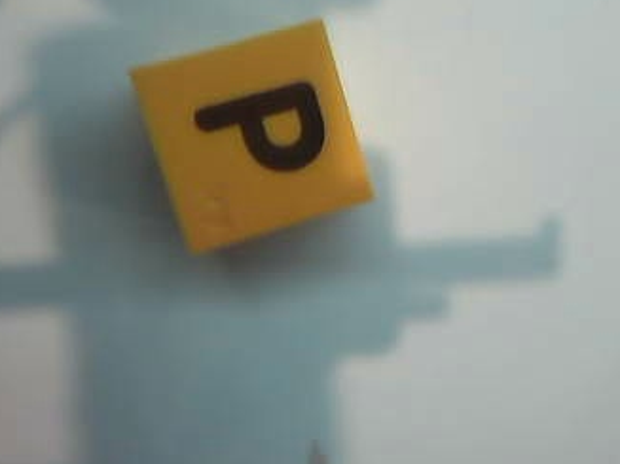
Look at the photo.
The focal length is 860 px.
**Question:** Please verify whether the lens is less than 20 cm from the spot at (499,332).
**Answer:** No

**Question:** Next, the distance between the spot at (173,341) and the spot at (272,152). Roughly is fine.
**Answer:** 8 cm

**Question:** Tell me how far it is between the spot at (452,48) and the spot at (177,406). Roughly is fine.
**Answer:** 14 cm

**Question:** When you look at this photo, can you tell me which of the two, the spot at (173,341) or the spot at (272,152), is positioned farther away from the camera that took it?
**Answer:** The spot at (173,341)

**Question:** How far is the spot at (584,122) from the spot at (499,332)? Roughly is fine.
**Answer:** 8 cm

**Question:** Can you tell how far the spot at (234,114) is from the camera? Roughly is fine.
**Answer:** 22 cm

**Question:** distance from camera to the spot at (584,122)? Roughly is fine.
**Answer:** 28 cm

